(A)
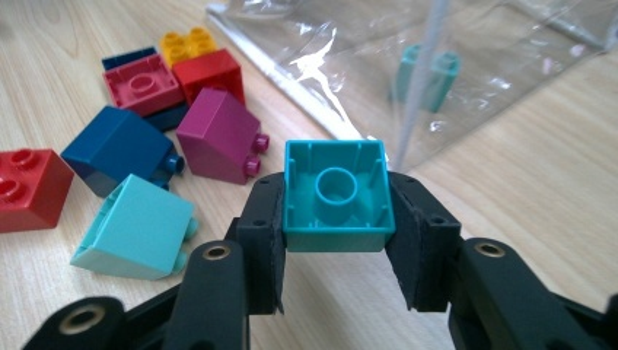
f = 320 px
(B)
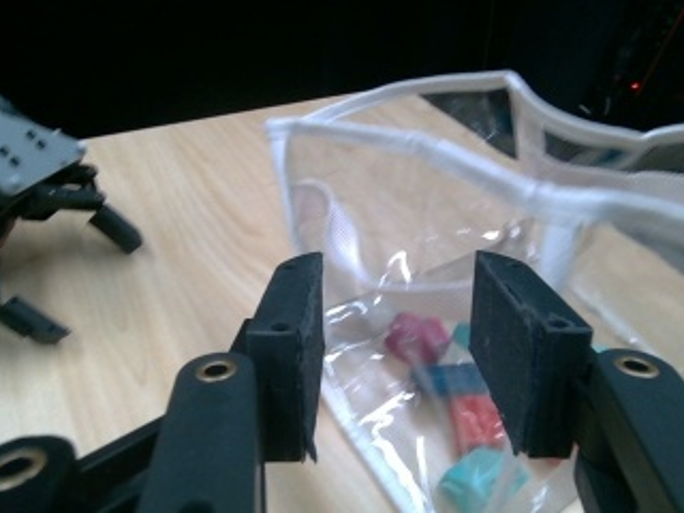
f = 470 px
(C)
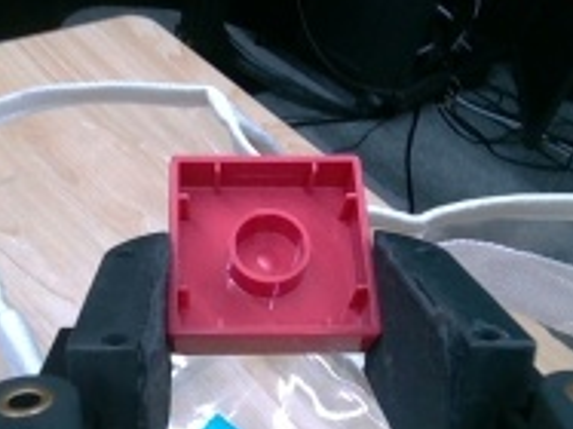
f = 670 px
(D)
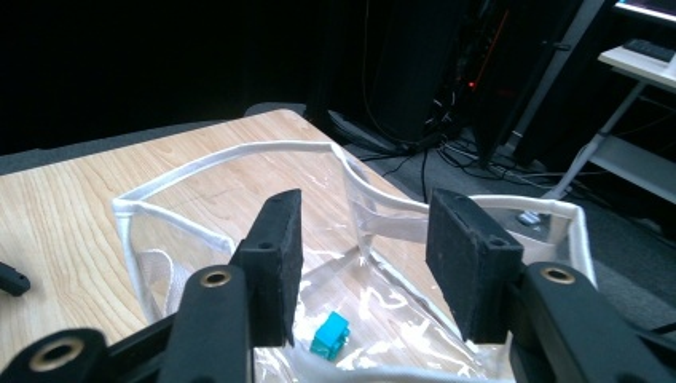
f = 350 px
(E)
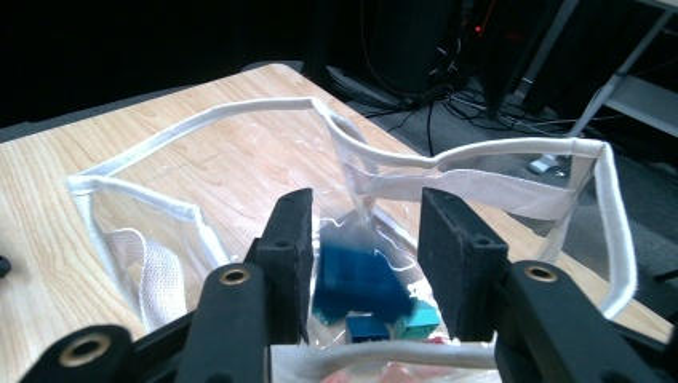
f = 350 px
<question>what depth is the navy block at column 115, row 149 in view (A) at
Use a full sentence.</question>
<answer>Looking through the camera, the navy block at column 115, row 149 in view (A) is about 134 mm away.</answer>
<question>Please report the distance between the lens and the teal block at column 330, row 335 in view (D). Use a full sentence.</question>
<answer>The teal block at column 330, row 335 in view (D) sits 303 mm from the camera.</answer>
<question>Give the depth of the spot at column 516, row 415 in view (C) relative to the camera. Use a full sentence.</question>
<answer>The spot at column 516, row 415 in view (C) lies at roughly 74 mm from the camera.</answer>
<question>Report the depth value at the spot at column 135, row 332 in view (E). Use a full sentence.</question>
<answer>The distance from the camera to the spot at column 135, row 332 in view (E) comes out to 280 mm.</answer>
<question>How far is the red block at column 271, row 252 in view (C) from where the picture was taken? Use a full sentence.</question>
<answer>The red block at column 271, row 252 in view (C) has a depth from the camera of 114 mm.</answer>
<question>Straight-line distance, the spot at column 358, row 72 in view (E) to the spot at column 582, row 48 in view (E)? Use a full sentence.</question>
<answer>The distance separating the spot at column 358, row 72 in view (E) and the spot at column 582, row 48 in view (E) is roughly 1091 mm.</answer>
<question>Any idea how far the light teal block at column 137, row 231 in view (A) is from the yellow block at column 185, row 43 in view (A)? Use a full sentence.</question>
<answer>The straight-line distance between the light teal block at column 137, row 231 in view (A) and the yellow block at column 185, row 43 in view (A) is 131 mm.</answer>
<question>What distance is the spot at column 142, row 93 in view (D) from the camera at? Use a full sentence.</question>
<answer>The range from the camera to the spot at column 142, row 93 in view (D) is 1268 mm.</answer>
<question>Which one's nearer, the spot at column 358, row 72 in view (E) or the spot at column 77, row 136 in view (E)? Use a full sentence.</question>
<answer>Measured from the camera, the closer of the spot at column 358, row 72 in view (E) and the spot at column 77, row 136 in view (E) is the spot at column 77, row 136 in view (E).</answer>
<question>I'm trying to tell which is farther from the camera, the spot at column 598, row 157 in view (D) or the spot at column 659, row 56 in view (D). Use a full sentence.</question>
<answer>Of the spot at column 598, row 157 in view (D) and the spot at column 659, row 56 in view (D), the more distant from the viewpoint is the spot at column 598, row 157 in view (D).</answer>
